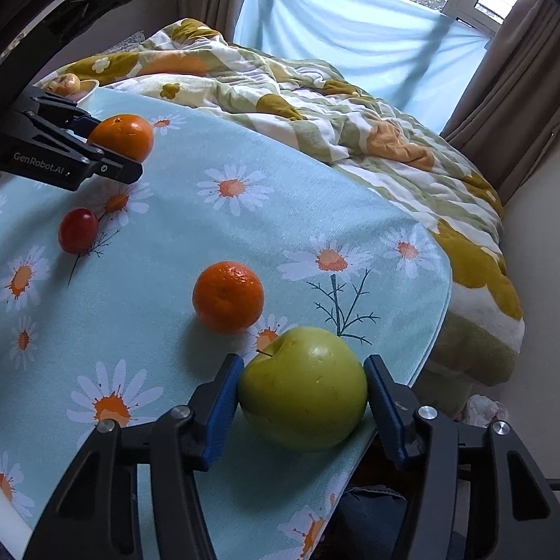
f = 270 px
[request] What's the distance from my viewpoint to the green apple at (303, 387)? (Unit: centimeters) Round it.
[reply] 9 centimeters
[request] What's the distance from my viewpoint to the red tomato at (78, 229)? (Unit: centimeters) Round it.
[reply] 12 centimeters
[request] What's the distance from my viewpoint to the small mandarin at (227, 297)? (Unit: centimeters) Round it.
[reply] 12 centimeters
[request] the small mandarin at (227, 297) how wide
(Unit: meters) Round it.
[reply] 0.04 meters
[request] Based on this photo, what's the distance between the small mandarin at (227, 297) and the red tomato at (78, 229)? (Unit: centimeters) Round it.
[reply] 12 centimeters
